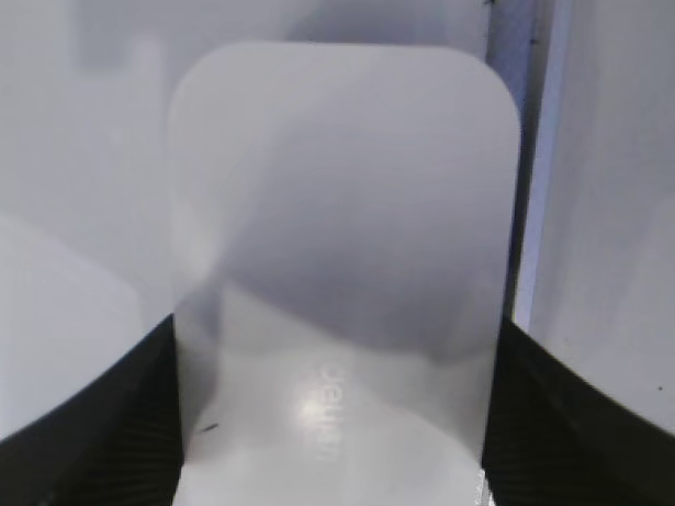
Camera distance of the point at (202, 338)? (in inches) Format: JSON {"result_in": 4.0}
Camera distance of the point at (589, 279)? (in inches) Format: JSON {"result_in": 6.0}
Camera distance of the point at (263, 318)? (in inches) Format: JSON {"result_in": 4.0}
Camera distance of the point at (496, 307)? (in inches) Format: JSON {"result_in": 4.0}
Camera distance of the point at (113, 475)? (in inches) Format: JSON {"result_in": 3.0}
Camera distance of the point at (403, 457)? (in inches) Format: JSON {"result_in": 4.4}
